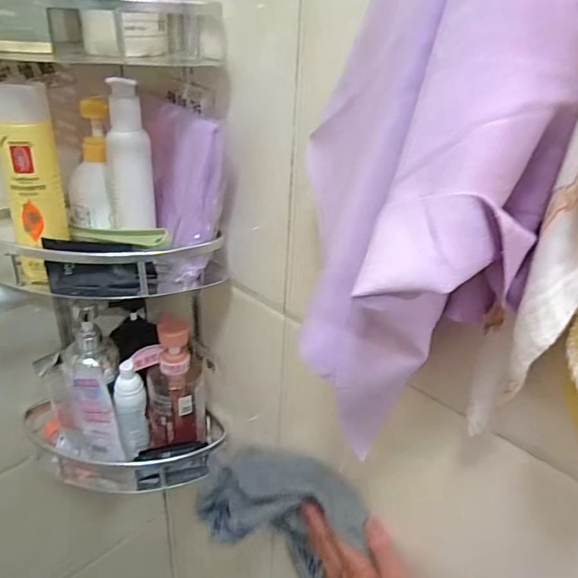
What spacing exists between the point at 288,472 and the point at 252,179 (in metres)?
0.327

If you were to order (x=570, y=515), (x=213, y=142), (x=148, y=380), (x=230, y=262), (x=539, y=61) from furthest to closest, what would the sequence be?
(x=148, y=380) → (x=230, y=262) → (x=213, y=142) → (x=570, y=515) → (x=539, y=61)

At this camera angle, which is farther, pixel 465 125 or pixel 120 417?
pixel 120 417

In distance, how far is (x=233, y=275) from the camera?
546 mm

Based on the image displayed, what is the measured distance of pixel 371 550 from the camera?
48.5 cm

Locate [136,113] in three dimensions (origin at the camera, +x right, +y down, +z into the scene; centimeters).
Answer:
(-15.1, -17.3, 46.4)

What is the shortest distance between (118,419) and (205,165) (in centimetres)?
34.7

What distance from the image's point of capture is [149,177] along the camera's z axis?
50.6 centimetres

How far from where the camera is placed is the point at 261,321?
0.547 meters

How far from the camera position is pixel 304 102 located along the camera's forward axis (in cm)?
40.2

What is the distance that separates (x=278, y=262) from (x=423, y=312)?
244 mm

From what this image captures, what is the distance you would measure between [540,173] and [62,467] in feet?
2.076

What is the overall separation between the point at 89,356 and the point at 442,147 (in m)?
0.524

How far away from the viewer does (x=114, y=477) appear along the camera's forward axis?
667mm

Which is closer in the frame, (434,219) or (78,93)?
(434,219)

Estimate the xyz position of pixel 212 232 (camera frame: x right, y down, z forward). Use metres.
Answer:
(-0.080, -0.059, 0.498)

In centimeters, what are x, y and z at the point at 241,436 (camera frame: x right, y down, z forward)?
(-6.6, 19.8, 65.3)

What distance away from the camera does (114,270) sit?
0.471m

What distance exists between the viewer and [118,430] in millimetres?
605

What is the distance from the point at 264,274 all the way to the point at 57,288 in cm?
21.3

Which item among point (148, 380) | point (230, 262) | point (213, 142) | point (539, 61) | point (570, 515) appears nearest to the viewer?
point (539, 61)

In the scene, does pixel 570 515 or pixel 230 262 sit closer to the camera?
pixel 570 515

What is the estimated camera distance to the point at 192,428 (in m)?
0.629
